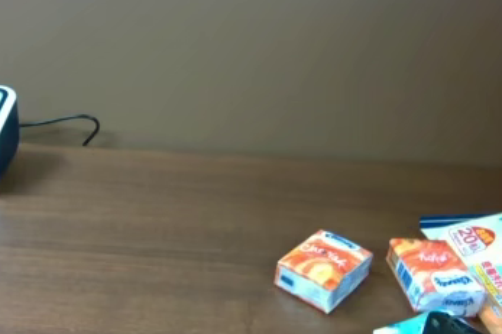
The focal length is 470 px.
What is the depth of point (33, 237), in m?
0.440
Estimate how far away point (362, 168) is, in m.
0.623
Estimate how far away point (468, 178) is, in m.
0.615
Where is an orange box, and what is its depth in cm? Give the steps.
Location: (321, 271)
Opposite edges: (291, 250), (354, 286)
Apparent span = sqrt((354 - 291)^2 + (286 - 250)^2) = 73 px
Physical span: about 5.8 cm
Depth = focal length * physical span / apparent span = 470 * 5.8 / 73 = 37.3 cm
